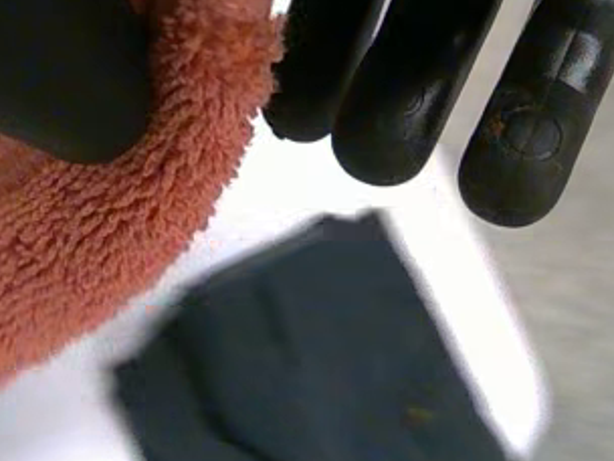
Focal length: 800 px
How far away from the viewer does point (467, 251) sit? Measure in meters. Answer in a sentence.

The depth is 0.734 m.

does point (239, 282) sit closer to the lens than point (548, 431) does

yep

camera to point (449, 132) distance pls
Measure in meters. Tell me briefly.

Maybe 0.753 m.

